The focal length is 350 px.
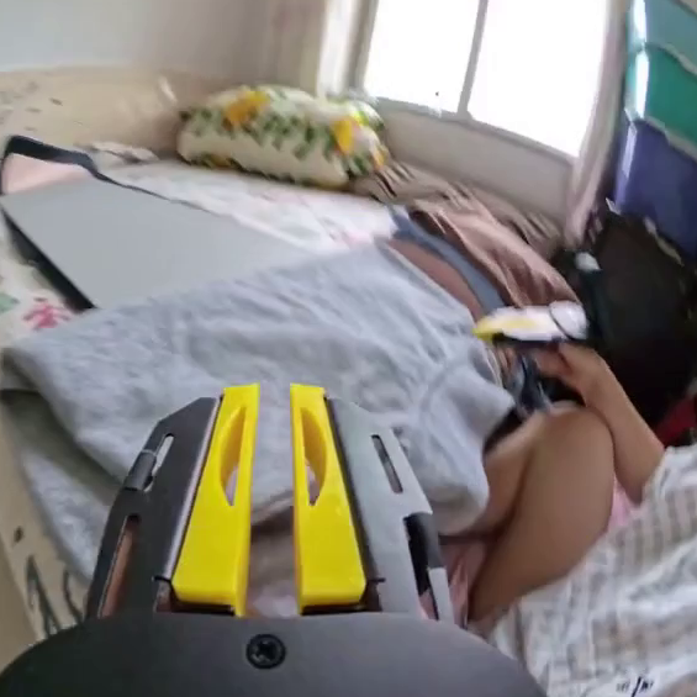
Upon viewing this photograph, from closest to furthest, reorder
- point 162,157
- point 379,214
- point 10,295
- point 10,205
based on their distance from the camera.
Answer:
point 10,295 → point 10,205 → point 379,214 → point 162,157

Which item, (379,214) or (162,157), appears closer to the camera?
(379,214)

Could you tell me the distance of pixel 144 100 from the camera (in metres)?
1.955

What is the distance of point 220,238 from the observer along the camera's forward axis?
0.765 metres

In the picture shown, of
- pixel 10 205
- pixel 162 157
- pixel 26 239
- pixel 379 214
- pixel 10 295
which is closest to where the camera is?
pixel 10 295

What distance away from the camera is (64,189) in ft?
3.560

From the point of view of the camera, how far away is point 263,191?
1.479m

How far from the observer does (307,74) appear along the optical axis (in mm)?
2169

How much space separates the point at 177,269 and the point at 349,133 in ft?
5.467

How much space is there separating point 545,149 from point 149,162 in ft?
8.160

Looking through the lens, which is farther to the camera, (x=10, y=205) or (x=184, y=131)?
(x=184, y=131)

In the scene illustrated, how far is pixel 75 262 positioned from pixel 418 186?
6.019ft

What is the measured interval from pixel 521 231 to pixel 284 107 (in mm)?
1510

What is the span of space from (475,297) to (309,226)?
1.925 ft

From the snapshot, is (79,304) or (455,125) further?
(455,125)

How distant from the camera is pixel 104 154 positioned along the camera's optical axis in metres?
1.543

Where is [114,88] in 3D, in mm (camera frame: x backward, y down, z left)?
(-1728, -1983, 1570)

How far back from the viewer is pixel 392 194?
193.7cm

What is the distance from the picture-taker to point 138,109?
76.50 inches

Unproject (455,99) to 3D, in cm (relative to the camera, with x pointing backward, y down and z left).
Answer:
(-208.1, -175.0, -83.1)

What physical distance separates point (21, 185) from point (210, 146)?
3.878ft

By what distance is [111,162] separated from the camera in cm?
159.6

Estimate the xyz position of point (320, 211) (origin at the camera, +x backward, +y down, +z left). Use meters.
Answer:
(-1.318, -0.542, 0.098)
